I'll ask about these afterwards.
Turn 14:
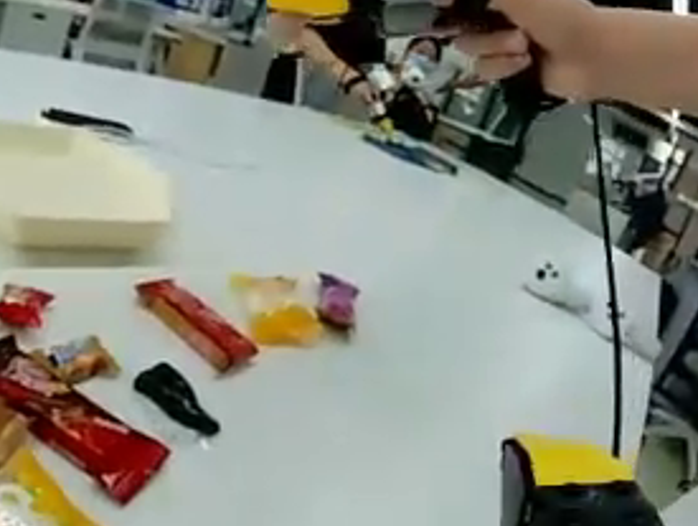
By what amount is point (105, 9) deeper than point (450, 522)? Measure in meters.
2.280
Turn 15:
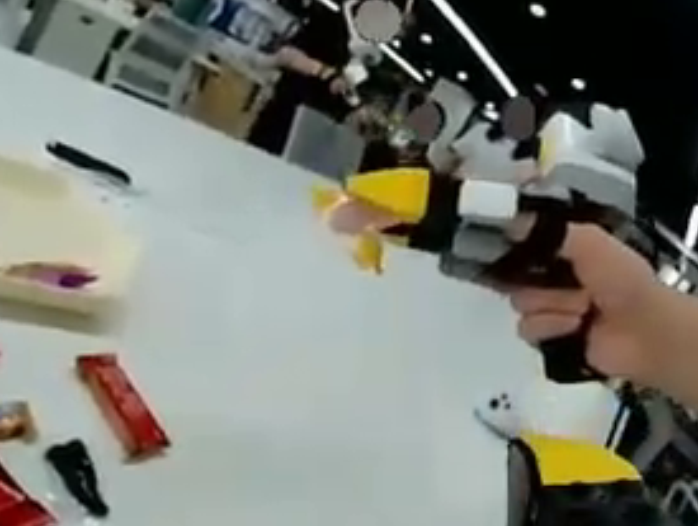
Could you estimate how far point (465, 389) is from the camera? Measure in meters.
0.796
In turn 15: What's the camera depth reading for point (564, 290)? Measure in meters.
0.305
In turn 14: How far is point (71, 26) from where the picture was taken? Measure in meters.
2.463
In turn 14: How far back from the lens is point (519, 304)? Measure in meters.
0.667
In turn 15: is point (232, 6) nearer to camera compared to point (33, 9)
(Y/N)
N
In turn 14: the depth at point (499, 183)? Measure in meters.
1.842
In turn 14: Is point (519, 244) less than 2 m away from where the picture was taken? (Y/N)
Y
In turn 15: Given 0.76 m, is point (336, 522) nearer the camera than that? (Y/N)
Y
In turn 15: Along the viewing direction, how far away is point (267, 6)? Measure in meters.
4.857
